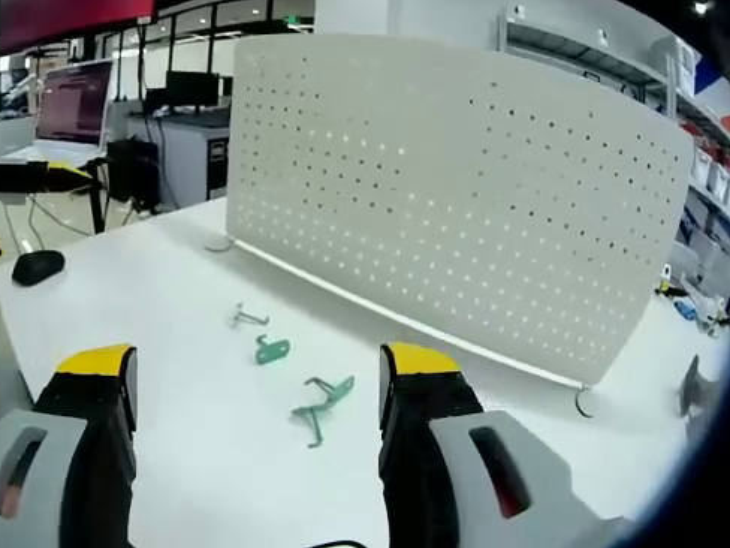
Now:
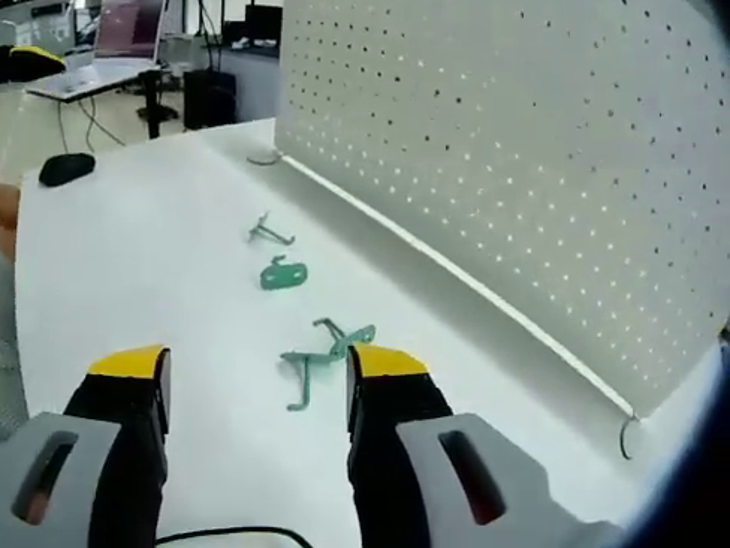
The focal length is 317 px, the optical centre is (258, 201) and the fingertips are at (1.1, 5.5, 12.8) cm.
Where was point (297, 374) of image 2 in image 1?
[306, 422]
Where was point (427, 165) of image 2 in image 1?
[369, 242]
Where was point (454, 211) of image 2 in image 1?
[394, 275]
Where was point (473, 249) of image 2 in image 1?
[415, 302]
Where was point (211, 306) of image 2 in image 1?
[219, 385]
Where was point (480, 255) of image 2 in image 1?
[423, 305]
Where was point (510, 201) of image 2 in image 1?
[441, 261]
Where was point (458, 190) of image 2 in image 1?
[397, 259]
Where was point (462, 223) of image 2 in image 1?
[403, 284]
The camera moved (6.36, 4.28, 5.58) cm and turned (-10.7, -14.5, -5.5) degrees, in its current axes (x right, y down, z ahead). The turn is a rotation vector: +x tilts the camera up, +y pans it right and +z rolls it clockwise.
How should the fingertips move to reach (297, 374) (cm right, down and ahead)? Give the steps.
Match in image 1: (306, 422)
Lens distortion: large, but it has little effect on this depth
With the camera's turn undone = (306, 422) rotated by (10.7, 14.5, 5.5) degrees = (365, 360)
Disparity in x = 365 − 297 = 68 px
Pixels from centre = 365 − 258 = 107 px
Depth = (focal length × move right − pixels from centre × move ahead) ÷ disparity = (317 × 6.36 − 107 × 5.58) ÷ 68 = (2016.12 − 597.06) ÷ 68 = 1419.06 ÷ 68 = 20.9 cm
Right of the camera ≈ 2.9 cm
Down from the camera ≈ 12.9 cm
From the fingertips = (right, down, depth) − fingertips = (2.9, 12.9, 20.9) − (1.1, 5.5, 12.8) = (1.8, 7.4, 8.1) cm
Is that point where the fingertips would close? no
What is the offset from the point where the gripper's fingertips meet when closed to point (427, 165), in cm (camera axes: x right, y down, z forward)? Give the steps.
Match in image 1: (369, 242)
Lens distortion: too large to triangulate
Estimated depth ≈ 30.9 cm
Right of the camera ≈ 18.4 cm
Down from the camera ≈ -3.9 cm
From the fingertips = (right, down, depth) − fingertips = (18.4, -3.9, 30.9) − (1.1, 5.5, 12.8) = (17.3, -9.4, 18.1) cm
Is that point where the fingertips would close? no
